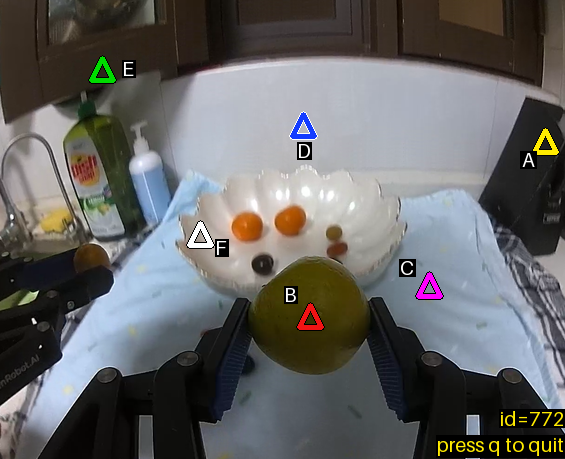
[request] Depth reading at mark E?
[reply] 28 cm
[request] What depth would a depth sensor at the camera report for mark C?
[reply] 31 cm
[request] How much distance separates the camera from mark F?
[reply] 38 cm
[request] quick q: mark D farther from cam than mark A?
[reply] yes
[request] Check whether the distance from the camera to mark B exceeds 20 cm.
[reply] no
